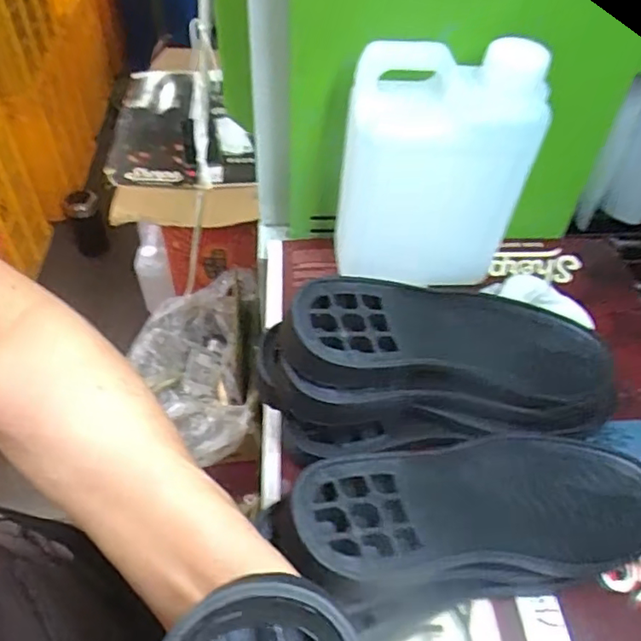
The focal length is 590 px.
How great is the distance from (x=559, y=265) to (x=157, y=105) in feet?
4.289

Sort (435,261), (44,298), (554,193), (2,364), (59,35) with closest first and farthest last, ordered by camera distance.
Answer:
(2,364)
(44,298)
(435,261)
(554,193)
(59,35)

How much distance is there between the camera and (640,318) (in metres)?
0.509

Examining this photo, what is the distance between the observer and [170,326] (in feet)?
3.960

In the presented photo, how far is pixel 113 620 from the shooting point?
1.159 feet

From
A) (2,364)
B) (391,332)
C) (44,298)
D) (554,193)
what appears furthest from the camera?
(554,193)

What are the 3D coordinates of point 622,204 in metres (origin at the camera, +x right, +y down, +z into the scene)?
(0.287, -0.111, 0.557)

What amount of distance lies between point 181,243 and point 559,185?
34.54 inches

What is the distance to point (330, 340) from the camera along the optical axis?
33.6 cm

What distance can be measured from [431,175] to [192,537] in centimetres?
29.3

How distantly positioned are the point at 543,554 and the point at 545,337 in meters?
0.160

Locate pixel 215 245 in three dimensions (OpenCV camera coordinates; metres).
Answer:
(-0.231, -0.165, 1.282)

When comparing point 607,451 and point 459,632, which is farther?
point 607,451

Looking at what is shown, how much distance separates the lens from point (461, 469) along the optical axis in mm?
341

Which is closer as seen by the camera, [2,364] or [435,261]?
[2,364]

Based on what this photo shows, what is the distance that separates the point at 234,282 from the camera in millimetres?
1244

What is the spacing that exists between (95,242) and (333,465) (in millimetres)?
1423

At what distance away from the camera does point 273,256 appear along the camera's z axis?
553 mm

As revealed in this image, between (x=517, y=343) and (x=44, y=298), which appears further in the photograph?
(x=517, y=343)

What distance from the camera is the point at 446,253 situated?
486mm

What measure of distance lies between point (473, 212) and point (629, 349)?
0.170 metres

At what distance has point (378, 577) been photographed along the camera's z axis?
0.926ft

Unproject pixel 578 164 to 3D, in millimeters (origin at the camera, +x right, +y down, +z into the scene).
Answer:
(261, -158, 593)
